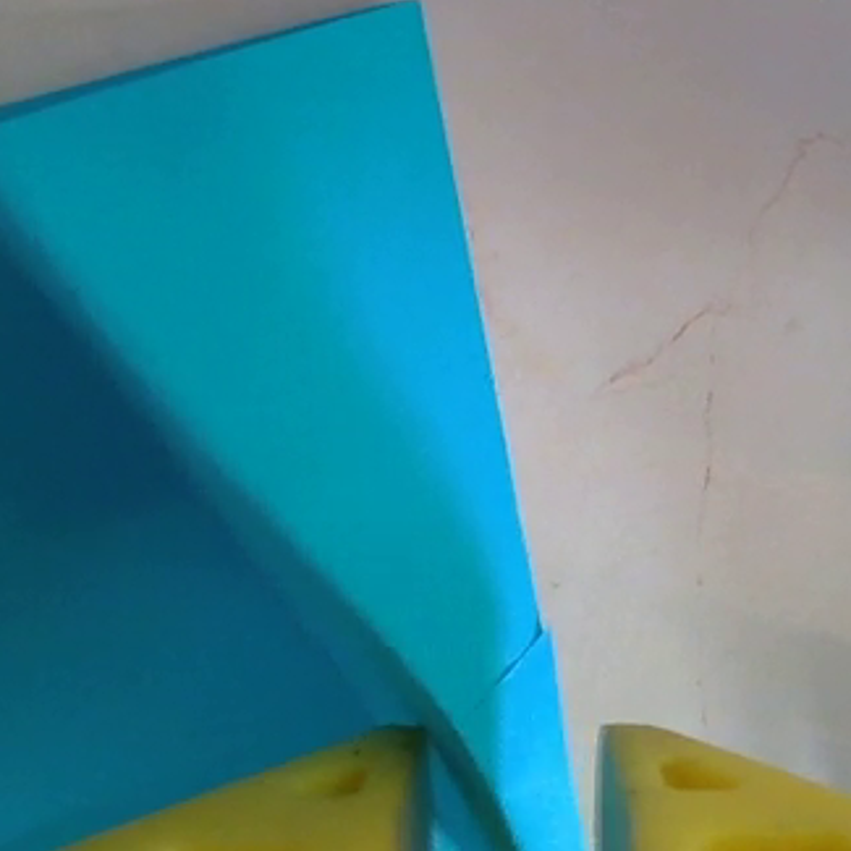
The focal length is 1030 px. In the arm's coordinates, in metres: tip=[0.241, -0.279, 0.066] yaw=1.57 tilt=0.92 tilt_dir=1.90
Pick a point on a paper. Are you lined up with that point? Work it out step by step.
Paper: at (129, 422)
Going straight down, the gripper lands at: (199, 639)
Error right in the picture ≈ -0.007 m
Error up in the picture ≈ 0.028 m
Picture right, in the arm's axes = (cos(yaw), sin(yaw)) = (cos(1.57), sin(1.57)) = (0.001, 1.000)
Picture up, in the arm's axes = (-sin(yaw), cos(yaw)) = (-1.000, 0.001)
Move = error right × picture right + error up × picture up = -0.007 × (0.001, 1.000) + 0.028 × (-1.000, 0.001) = (-0.028, -0.007) m
Goal = tip + move = (0.241, -0.279) + (-0.028, -0.007) = (0.213, -0.286) m
Length of the move = √((-0.028)² + (-0.007)²) = 0.029 m
Lined up (within 0.02 m)? 0.029 ≥ 0.02, so no
